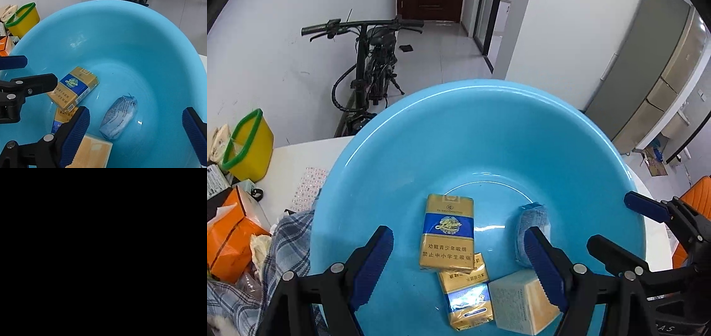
From where the camera is, is the surface at (23, 57) the more distant one compared to the surface at (44, 109)? Return a boolean.
false
In terms of distance from the camera, does the surface at (42, 2) exceed the surface at (177, 130)? Return a boolean.
true
What is the distance between the surface at (37, 26) and the surface at (42, 2), measured point to point, in inches? Just the number.
29.9
Please tell me the depth of the surface at (22, 42) as seen from the camera. Use inches. Just the number.
8.8
If I'm looking through this camera, how far away is the surface at (37, 26), in inches? Just the number.
8.9
